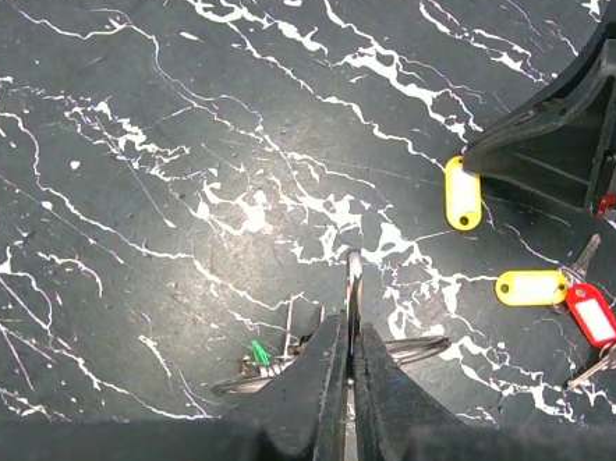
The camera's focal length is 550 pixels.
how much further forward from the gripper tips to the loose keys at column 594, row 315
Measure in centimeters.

That'd be 11.4 cm.

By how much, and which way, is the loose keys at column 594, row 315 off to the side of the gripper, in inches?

About 6.0 in to the right.

